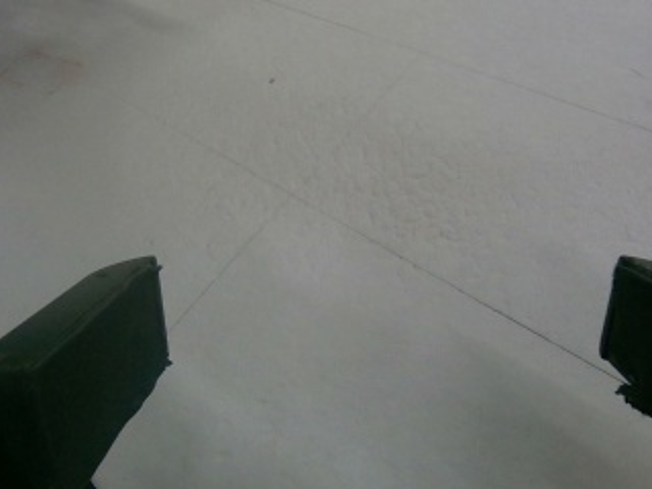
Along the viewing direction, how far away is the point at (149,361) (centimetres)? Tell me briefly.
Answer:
Around 8.0 cm.
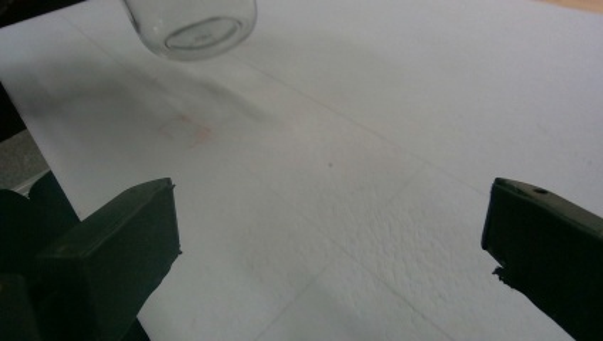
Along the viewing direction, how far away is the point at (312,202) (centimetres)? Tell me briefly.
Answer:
Around 21.1 cm.
